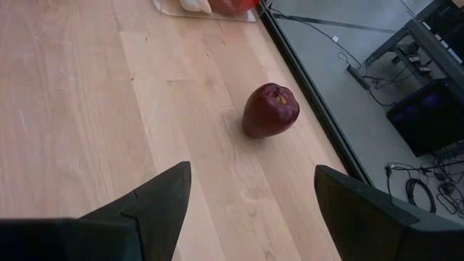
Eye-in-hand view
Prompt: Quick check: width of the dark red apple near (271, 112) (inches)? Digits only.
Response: 3.2

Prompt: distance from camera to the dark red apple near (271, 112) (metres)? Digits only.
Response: 0.299

